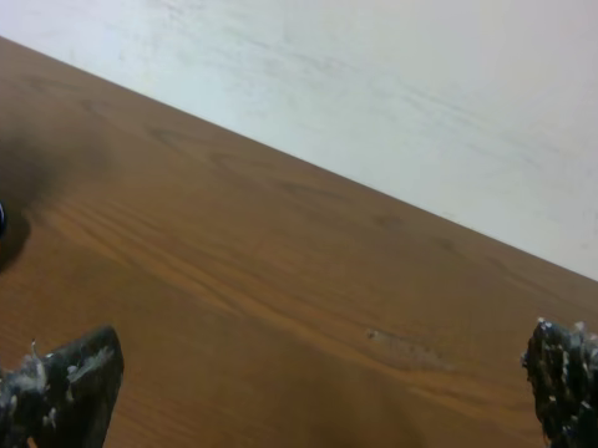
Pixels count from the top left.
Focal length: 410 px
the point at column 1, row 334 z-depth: 259 mm
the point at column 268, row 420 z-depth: 259 mm
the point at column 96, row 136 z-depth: 495 mm
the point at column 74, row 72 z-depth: 639 mm
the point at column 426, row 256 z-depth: 486 mm
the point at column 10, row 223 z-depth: 339 mm
